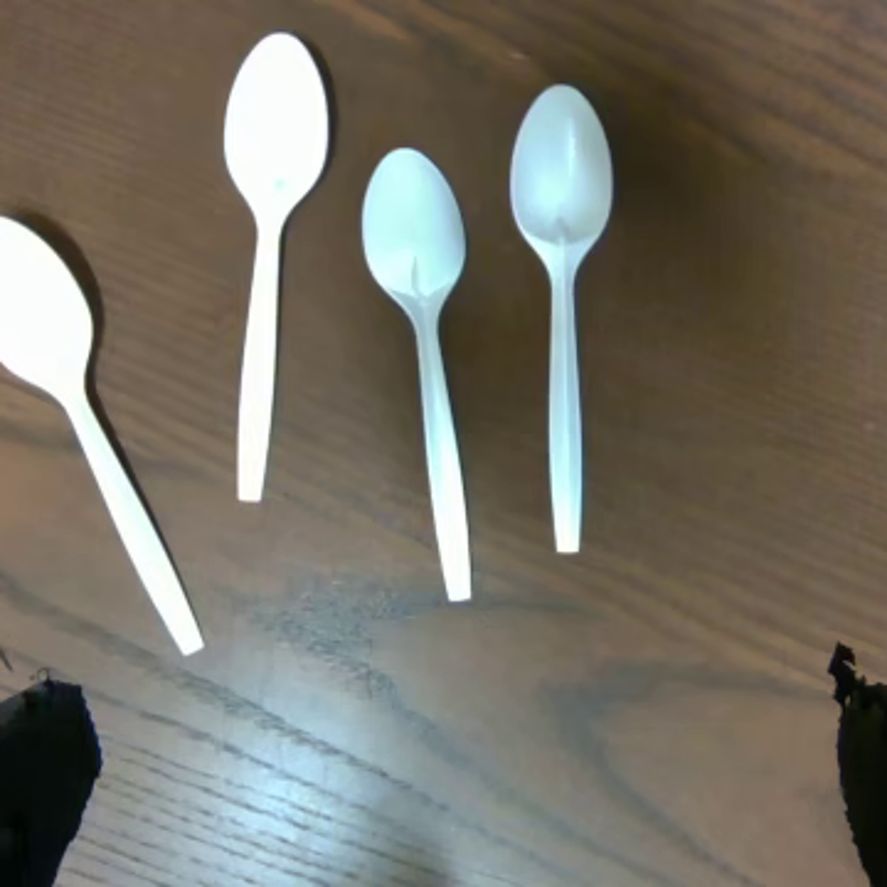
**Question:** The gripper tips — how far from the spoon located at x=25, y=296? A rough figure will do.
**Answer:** I estimate 10 inches.

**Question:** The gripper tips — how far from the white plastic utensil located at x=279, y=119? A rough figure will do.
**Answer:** I estimate 10 inches.

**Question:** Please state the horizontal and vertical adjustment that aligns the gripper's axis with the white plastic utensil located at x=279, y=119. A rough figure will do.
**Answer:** Move the gripper 3 inches to the left and 2 inches up.

